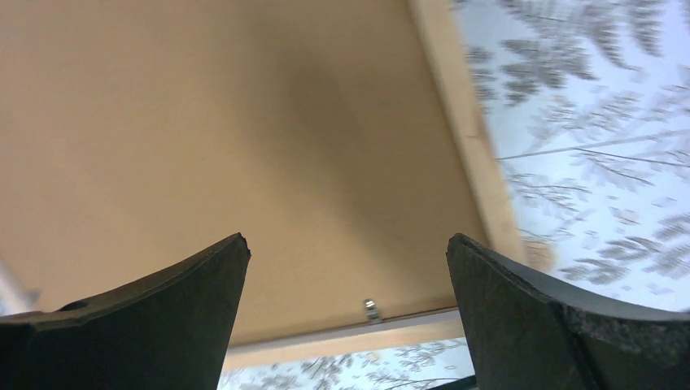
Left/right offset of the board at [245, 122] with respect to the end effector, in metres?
0.064m to the left
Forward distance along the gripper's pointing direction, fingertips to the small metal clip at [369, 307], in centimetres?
2.0cm
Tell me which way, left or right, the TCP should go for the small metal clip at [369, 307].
right
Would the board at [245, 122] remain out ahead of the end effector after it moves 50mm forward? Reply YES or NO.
YES
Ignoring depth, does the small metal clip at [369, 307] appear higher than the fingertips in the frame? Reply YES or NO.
NO
